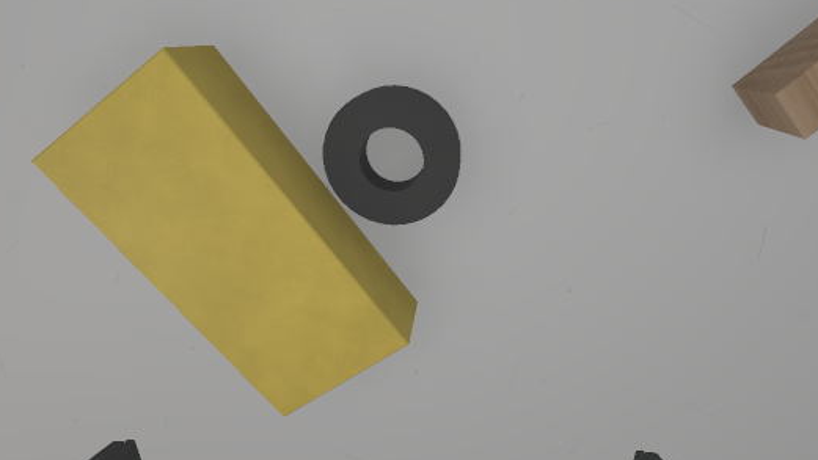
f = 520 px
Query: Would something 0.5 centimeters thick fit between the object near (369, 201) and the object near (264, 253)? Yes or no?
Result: Yes
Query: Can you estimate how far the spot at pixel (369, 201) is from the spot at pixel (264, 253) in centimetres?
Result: 5.7 centimeters
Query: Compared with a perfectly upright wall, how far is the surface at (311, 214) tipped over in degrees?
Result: 1 deg
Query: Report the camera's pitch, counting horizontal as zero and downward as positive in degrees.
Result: 68 deg
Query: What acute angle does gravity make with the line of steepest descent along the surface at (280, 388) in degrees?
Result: 90 deg
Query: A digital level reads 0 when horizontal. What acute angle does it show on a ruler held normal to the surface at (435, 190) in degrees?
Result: 90 deg
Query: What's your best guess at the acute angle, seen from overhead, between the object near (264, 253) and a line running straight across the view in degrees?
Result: 54 deg
